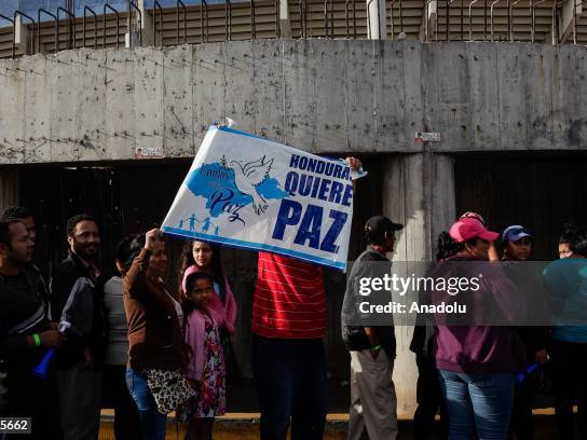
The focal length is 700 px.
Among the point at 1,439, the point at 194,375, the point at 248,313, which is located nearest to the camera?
the point at 1,439

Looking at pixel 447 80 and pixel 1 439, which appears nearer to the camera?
pixel 1 439

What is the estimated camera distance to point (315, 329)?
441 centimetres

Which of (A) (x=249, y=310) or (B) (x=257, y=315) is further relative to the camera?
(A) (x=249, y=310)

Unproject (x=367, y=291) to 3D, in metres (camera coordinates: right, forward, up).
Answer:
(0.52, 4.90, -0.50)

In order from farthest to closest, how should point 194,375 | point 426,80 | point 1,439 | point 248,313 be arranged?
1. point 248,313
2. point 426,80
3. point 194,375
4. point 1,439

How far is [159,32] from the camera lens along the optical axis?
10.1m

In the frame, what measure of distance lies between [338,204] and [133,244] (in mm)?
1380

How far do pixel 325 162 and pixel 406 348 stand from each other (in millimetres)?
2901

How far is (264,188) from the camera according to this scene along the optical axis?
180 inches

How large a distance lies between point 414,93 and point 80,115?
342 cm

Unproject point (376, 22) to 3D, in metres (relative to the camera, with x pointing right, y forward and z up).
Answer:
(0.89, 7.48, 2.12)

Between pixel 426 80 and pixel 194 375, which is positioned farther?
pixel 426 80

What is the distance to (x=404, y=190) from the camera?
23.1 feet

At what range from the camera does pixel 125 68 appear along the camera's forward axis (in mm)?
7098

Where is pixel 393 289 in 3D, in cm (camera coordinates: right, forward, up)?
(99, 689, -69)

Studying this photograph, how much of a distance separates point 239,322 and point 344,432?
340cm

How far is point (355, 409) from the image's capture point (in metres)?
5.41

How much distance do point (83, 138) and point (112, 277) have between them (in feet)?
9.52

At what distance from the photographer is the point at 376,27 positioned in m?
7.48

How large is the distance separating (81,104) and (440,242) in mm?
4214

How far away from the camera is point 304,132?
6912 millimetres

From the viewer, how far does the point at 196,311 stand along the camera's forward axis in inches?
191
